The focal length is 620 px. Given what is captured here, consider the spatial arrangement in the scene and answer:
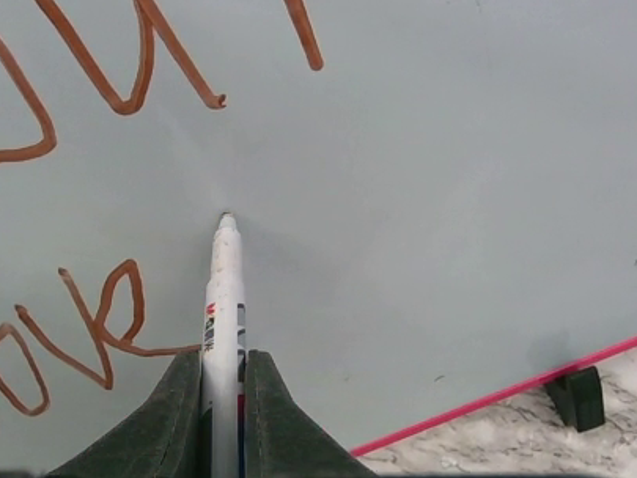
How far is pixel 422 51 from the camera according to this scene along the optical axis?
0.170 meters

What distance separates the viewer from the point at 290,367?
237 millimetres

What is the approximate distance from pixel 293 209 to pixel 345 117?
32mm

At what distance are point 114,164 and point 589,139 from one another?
147 mm

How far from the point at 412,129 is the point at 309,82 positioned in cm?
3.6

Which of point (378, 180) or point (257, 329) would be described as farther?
point (257, 329)

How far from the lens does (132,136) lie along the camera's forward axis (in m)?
0.159

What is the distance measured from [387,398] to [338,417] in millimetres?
23

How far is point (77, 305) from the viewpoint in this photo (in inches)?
7.39

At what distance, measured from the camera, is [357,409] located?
26.8 cm

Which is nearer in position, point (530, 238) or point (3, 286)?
point (3, 286)

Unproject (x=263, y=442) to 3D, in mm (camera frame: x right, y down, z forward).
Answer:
(-8, 29, 87)

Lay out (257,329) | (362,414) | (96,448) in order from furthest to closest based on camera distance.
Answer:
1. (362,414)
2. (257,329)
3. (96,448)

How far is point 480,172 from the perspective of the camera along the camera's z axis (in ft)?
0.664

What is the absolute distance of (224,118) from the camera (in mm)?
164

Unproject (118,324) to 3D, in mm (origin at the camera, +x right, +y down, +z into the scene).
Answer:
(-66, 28, 198)

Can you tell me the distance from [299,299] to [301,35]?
92 mm

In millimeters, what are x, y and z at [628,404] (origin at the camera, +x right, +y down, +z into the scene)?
(145, 78, 298)

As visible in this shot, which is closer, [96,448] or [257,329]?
[96,448]

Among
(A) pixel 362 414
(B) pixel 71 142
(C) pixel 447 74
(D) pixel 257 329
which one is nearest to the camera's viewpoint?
(B) pixel 71 142

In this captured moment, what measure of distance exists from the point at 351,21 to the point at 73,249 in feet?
0.324

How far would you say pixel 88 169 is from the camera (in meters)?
0.161

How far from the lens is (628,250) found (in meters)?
0.248
